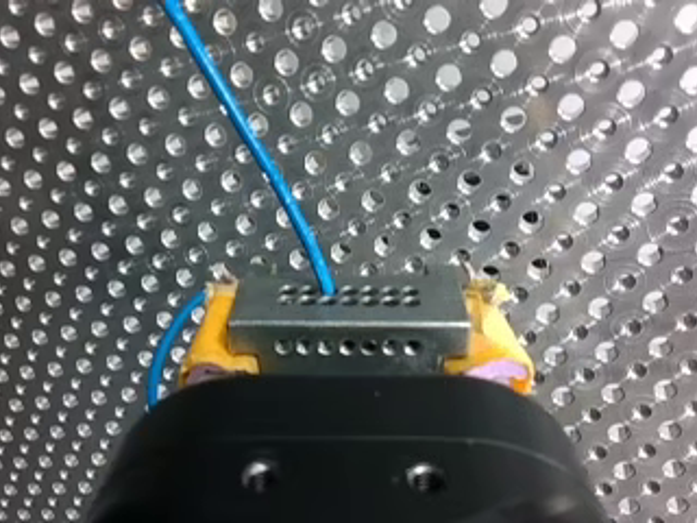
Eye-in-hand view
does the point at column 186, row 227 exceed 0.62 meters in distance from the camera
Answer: nope
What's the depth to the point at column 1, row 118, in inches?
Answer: Depth: 11.9 inches.
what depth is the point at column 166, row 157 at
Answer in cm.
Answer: Close to 28.8 centimeters.
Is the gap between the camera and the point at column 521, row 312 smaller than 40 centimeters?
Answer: yep
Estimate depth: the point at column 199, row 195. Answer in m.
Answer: The point at column 199, row 195 sits about 0.293 meters away.
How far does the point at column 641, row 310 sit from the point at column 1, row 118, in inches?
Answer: It's about 11.5 inches.
